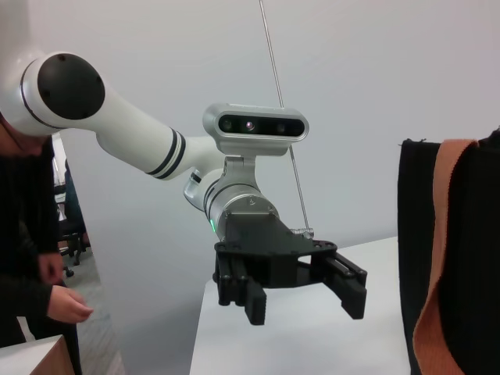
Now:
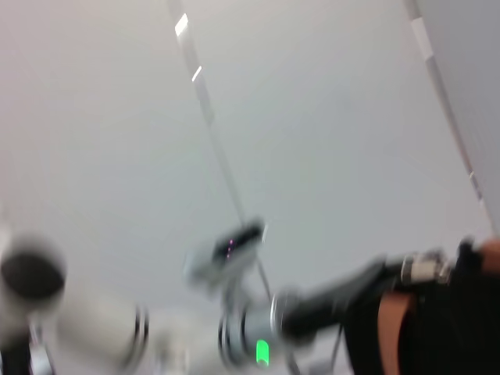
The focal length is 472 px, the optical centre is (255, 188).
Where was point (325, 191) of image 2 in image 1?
[364, 69]
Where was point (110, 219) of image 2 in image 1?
[143, 70]
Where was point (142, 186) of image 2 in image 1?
[177, 39]
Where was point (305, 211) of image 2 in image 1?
[340, 87]
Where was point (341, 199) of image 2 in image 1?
[379, 79]
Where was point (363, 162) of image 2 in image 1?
[410, 42]
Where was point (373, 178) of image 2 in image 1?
[417, 61]
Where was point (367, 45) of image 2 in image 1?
out of view
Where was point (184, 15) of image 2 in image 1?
out of view
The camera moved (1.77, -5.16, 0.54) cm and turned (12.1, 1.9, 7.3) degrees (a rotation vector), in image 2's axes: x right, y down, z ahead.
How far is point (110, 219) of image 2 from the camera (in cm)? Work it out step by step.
Match in image 1: (143, 70)
Lens distortion: small
Without the rotation = (143, 70) rotated by (-12.1, -1.9, -7.3) degrees = (122, 187)
Shift in y = 187 − 219 = -32 px
Pixels from centre = 187 − 188 = -1 px
Depth = (focal length × move down − pixels from centre × move ahead) ÷ shift = (472 × (-5.16) − (-1) × 0.54) ÷ (-32) = (-2435.52 − (-0.54)) ÷ (-32) = -2434.98 ÷ (-32) = 76.1 cm
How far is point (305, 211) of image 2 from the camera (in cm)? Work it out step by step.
Match in image 1: (340, 87)
Lens distortion: small
Without the rotation = (340, 87) rotated by (-12.1, -1.9, -7.3) degrees = (315, 180)
Shift in y = 180 − 211 = -31 px
Pixels from centre = 180 − 188 = -8 px
Depth = (focal length × move down − pixels from centre × move ahead) ÷ shift = (472 × (-5.16) − (-8) × 0.54) ÷ (-31) = (-2435.52 − (-4.32)) ÷ (-31) = -2431.2 ÷ (-31) = 78.4 cm
